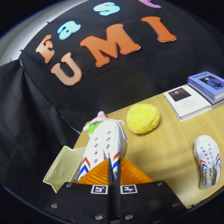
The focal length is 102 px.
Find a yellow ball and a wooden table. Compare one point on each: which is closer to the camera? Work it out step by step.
Yellow ball: pixel (143, 117), depth ≈ 40.9 cm
Wooden table: pixel (171, 149), depth ≈ 31.7 cm
Comparison: 31.7 < 40.9
Answer: wooden table
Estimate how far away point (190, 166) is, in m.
0.219
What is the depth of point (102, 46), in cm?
53.8
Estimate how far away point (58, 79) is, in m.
0.783
